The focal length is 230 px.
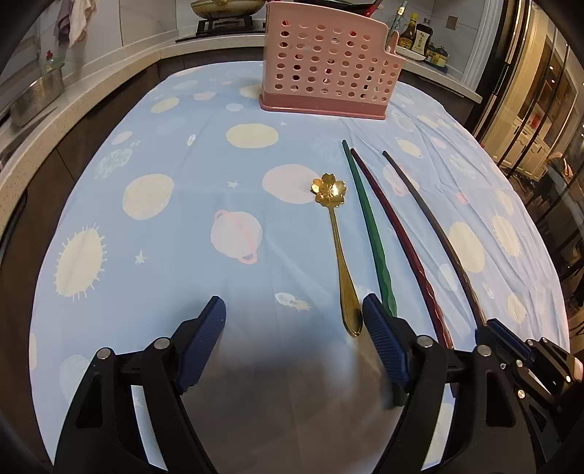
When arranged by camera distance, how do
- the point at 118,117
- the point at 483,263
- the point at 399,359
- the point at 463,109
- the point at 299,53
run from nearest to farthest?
the point at 399,359 → the point at 483,263 → the point at 299,53 → the point at 118,117 → the point at 463,109

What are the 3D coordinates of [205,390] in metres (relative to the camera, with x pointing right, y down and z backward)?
(-0.046, 0.082, -0.092)

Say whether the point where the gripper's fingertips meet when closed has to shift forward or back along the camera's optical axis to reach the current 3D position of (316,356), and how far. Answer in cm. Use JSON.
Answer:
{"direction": "back", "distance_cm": 2.1}

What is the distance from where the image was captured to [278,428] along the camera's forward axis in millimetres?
85

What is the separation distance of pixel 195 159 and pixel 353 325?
18.7 cm

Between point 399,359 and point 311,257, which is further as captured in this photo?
point 311,257

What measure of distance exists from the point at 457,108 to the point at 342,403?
1.164m

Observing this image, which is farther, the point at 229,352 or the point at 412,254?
the point at 412,254

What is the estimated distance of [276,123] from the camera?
0.233 metres

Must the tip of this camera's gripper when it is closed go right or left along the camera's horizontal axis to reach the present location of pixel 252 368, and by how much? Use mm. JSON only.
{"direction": "left", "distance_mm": 21}

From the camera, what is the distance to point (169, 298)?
0.385 ft

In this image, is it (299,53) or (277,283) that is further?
(299,53)

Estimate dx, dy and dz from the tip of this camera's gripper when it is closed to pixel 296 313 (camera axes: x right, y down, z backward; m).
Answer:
(0.002, 0.009, 0.008)

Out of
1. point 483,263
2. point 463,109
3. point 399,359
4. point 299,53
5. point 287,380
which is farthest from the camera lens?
point 463,109

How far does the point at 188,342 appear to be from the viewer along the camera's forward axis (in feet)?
0.239

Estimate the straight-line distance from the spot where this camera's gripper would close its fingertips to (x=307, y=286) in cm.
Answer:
1.1

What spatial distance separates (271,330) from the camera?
11.6cm

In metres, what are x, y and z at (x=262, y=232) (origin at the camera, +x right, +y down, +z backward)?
(-0.020, -0.003, -0.150)

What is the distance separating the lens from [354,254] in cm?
14.8

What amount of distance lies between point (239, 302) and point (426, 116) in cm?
46.2

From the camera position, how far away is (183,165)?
18.0 centimetres

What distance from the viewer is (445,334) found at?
0.386 feet

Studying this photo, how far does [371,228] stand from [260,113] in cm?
19.5

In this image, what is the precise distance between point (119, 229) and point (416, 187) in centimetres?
27.1

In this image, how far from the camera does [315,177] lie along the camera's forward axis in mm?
186

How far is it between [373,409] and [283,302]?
0.279 ft

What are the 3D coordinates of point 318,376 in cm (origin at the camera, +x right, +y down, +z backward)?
(1.4, 7.4, -10.3)
